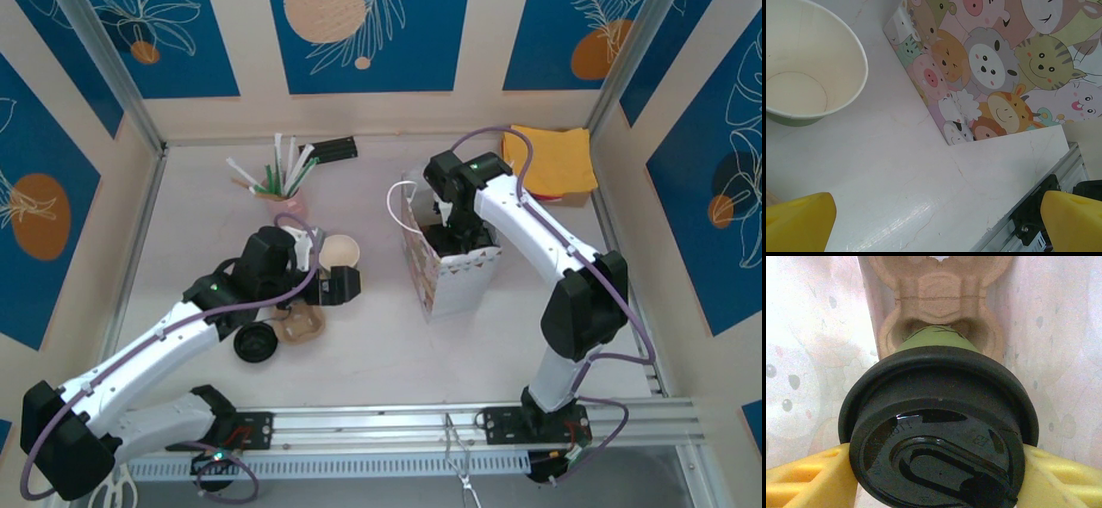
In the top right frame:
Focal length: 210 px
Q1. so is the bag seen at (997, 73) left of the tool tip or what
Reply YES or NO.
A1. NO

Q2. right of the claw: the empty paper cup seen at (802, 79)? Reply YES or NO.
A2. NO

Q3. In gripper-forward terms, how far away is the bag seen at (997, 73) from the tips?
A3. 14.9 centimetres ahead.

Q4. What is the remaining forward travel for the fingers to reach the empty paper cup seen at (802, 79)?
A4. Around 16.1 centimetres to go.

